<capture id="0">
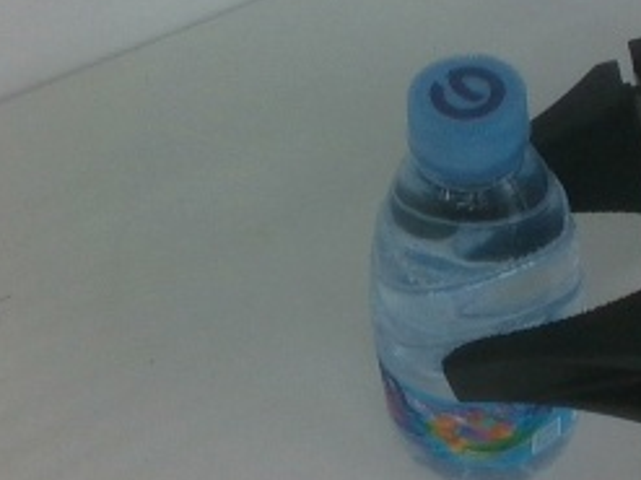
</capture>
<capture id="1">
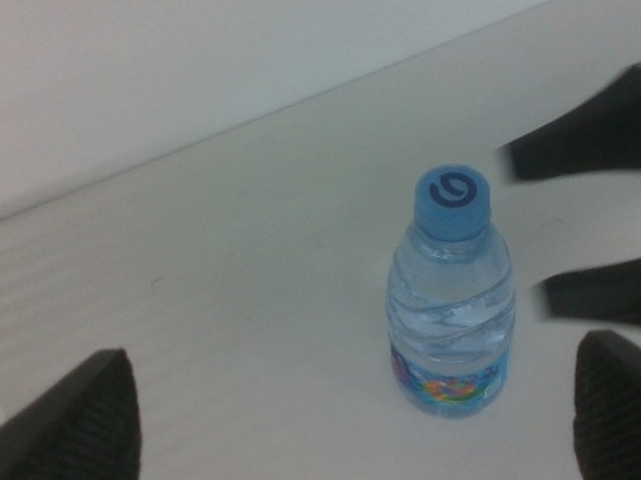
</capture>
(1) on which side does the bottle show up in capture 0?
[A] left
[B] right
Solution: B
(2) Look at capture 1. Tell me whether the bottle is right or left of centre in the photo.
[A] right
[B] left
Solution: A
